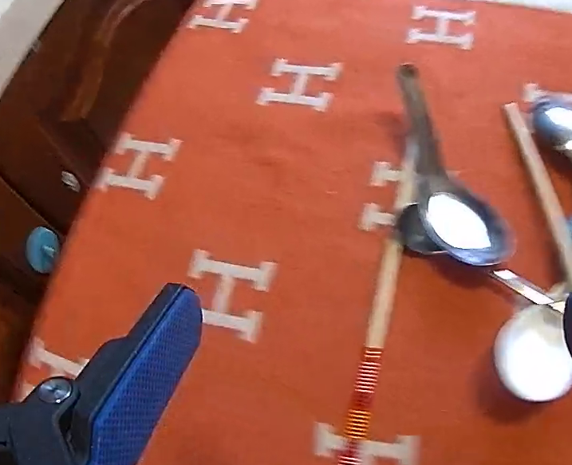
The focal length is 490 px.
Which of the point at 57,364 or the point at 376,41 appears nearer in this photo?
the point at 57,364

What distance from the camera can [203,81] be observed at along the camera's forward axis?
33.8 cm

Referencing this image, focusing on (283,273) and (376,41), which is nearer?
(283,273)

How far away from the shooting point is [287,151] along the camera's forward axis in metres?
0.299

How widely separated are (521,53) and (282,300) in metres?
0.238

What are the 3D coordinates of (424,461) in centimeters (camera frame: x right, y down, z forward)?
(5.9, 11.2, 21.0)

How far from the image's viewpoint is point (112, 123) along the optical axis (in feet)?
1.535

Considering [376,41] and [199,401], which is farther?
[376,41]

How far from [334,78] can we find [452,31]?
0.098 meters

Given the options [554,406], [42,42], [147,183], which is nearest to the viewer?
[554,406]

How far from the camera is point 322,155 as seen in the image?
0.965 feet

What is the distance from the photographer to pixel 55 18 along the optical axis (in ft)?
1.125

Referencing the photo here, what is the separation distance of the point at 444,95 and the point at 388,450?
0.722 ft

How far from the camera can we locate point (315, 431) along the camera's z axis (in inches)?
8.91

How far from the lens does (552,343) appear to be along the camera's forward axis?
211 mm

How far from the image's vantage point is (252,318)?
0.844 ft

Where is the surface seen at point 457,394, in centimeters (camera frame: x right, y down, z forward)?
(7.9, 8.2, 22.1)

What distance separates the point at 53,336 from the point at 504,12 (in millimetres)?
392

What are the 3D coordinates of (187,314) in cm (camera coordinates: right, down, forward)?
(-2.5, 2.1, 12.0)

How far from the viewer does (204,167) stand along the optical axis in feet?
1.000

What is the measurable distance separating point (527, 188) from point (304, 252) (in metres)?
0.134

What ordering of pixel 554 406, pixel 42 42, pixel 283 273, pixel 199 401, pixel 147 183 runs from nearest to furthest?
pixel 554 406 < pixel 199 401 < pixel 283 273 < pixel 147 183 < pixel 42 42

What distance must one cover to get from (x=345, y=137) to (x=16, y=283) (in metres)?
0.284
